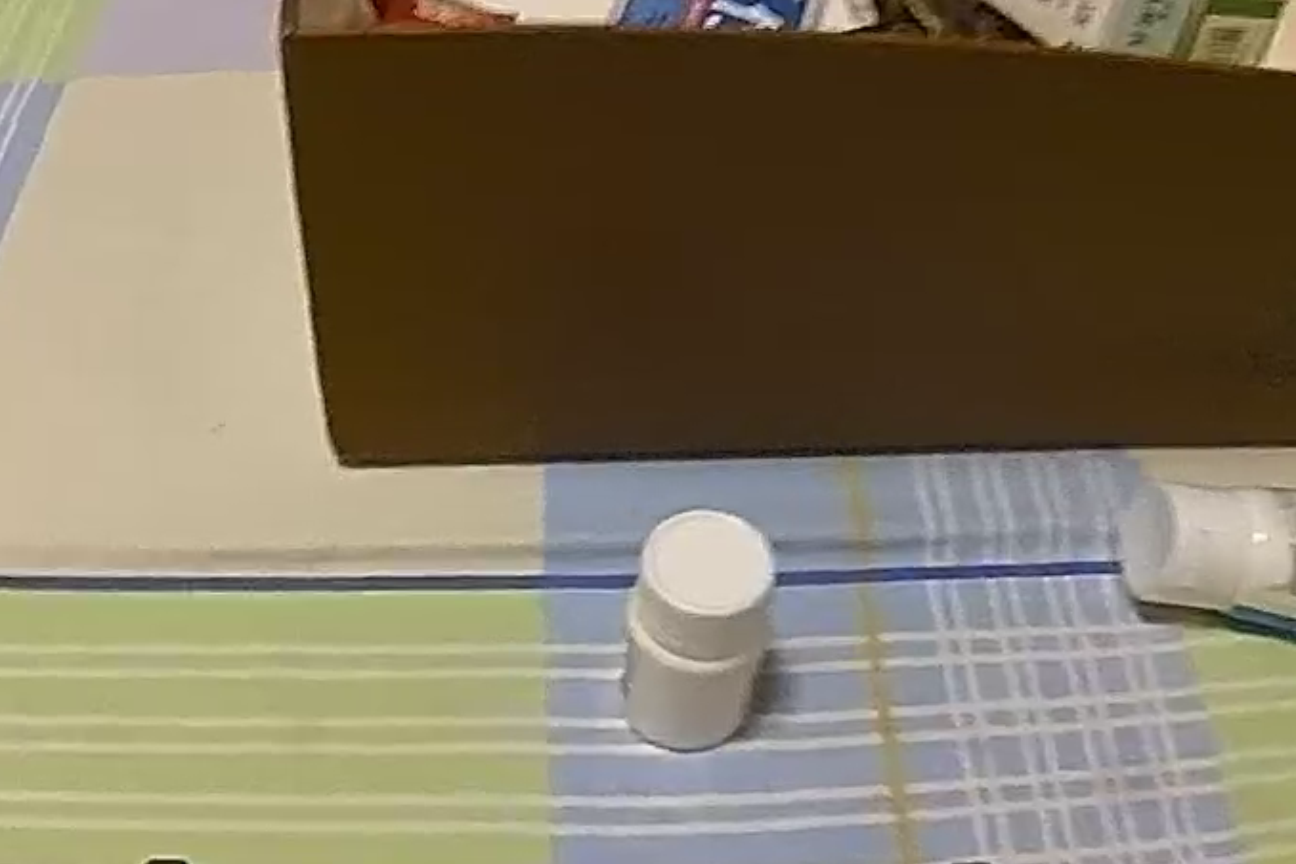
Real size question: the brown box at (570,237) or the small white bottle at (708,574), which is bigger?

the brown box

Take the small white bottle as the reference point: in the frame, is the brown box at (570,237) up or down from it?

up

